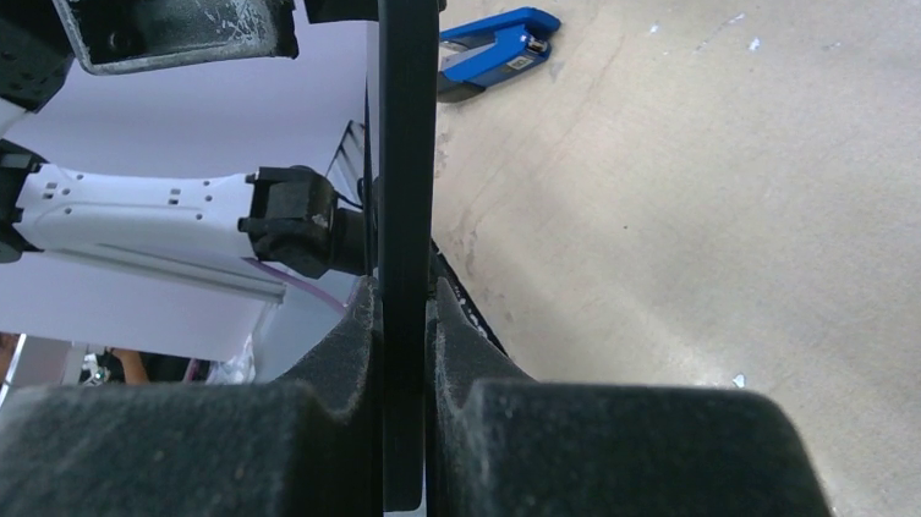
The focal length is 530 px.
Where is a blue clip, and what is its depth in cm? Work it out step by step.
Location: (500, 45)
Opposite edges: (486, 19), (505, 79)
Span in pixels = sqrt((505 - 486)^2 + (79 - 19)^2) = 63 px
Physical span: about 5.2 cm
Depth = focal length * physical span / span in pixels = 530 * 5.2 / 63 = 43.7 cm
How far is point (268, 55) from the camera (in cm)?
13.8
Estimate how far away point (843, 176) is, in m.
0.215
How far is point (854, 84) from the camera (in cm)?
21.9
